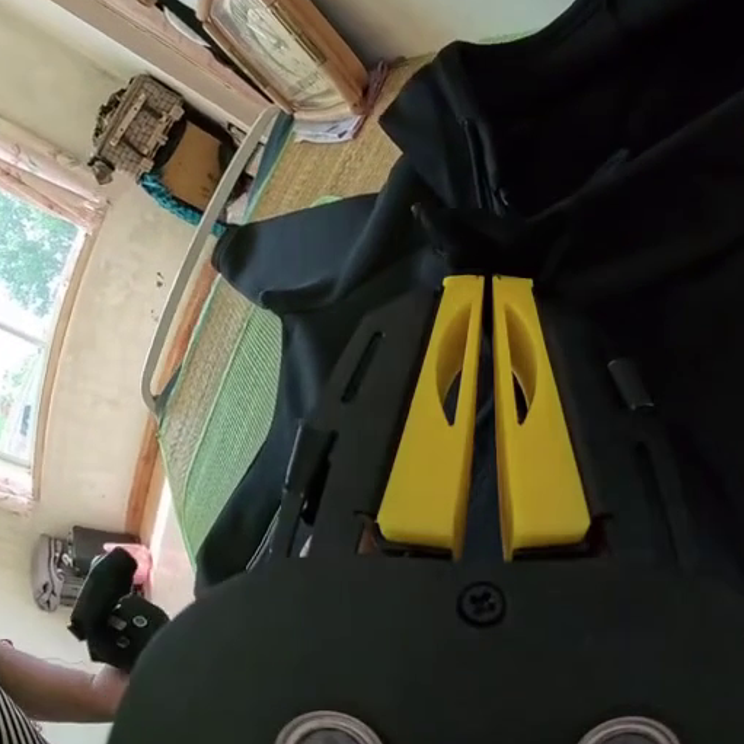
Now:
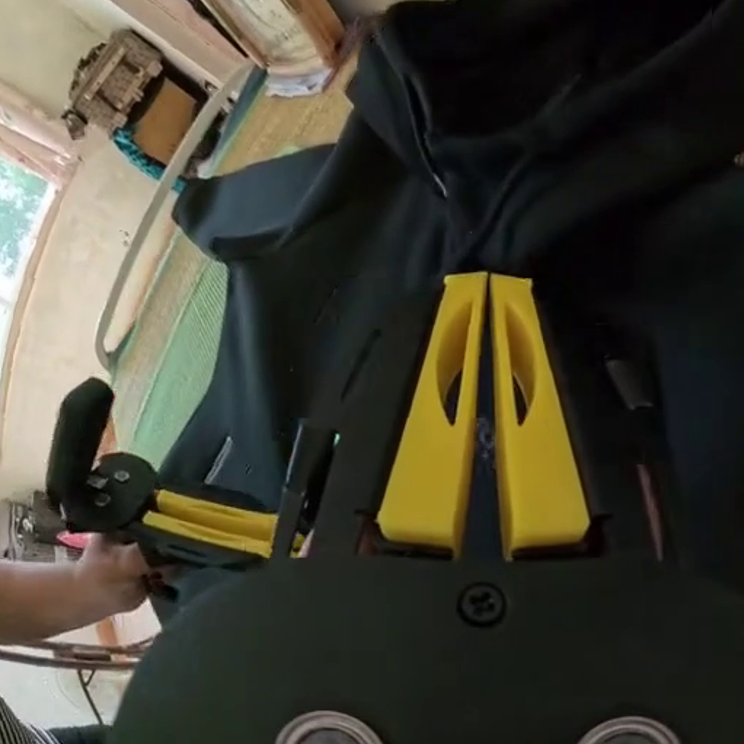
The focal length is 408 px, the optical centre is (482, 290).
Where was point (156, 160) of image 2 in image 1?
[185, 202]
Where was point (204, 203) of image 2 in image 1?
[245, 251]
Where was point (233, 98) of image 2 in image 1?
[262, 143]
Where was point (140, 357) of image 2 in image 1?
[189, 400]
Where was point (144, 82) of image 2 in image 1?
[168, 126]
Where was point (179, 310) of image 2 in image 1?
[228, 356]
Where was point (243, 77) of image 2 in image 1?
[270, 123]
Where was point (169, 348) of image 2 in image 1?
[220, 393]
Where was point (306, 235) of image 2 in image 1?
[359, 289]
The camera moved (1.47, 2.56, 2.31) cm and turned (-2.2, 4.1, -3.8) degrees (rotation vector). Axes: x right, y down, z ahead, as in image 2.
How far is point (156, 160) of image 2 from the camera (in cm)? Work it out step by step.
Match in image 1: (185, 202)
Lens distortion: too large to triangulate
Depth ≈ 163.1 cm
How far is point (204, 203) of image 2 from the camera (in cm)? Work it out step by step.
Match in image 1: (245, 251)
Lens distortion: too large to triangulate
Depth ≈ 61.7 cm
